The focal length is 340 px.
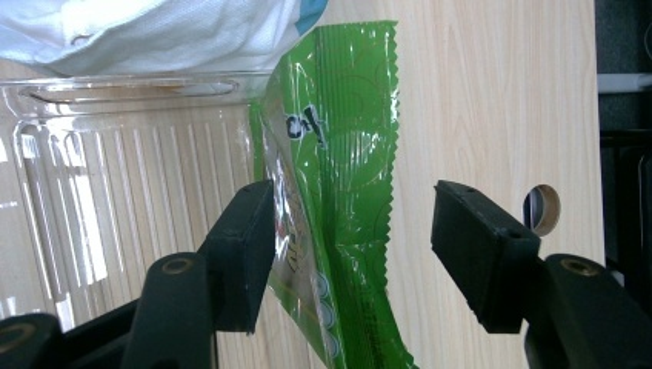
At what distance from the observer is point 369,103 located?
92 millimetres

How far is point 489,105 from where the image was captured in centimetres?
28.6

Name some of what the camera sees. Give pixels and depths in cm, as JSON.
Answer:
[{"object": "packet", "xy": [339, 191], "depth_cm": 9.5}]

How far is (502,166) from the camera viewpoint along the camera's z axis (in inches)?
11.57

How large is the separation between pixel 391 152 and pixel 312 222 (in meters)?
0.030

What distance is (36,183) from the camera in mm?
188

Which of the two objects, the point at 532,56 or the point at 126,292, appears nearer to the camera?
the point at 126,292

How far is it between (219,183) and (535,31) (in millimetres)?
302

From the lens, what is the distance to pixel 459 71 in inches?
10.76

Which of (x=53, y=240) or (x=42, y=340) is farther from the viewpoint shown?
(x=53, y=240)

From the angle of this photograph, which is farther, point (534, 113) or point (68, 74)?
point (534, 113)

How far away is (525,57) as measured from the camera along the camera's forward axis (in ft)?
0.967

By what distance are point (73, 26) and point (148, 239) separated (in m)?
0.125

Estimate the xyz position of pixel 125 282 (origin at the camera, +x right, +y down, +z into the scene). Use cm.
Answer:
(-12.4, 6.1, 20.5)

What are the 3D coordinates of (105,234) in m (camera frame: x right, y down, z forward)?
(-0.133, 0.030, 0.200)

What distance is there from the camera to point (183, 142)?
0.692ft

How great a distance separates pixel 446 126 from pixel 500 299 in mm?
221

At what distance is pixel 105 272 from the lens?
20.2 centimetres
